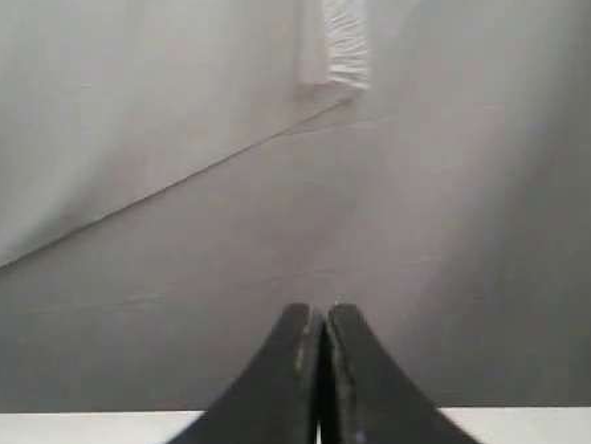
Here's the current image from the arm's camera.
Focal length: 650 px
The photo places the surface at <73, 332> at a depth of one thousand one hundred ninety-six millimetres.
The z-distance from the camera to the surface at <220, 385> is one thousand two hundred twenty-three millimetres.
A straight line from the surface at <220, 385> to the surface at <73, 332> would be two hundred eighty-one millimetres long.
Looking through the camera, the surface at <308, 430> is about seventy-seven millimetres away.
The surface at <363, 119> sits nine hundred eighty-nine millimetres from the camera.
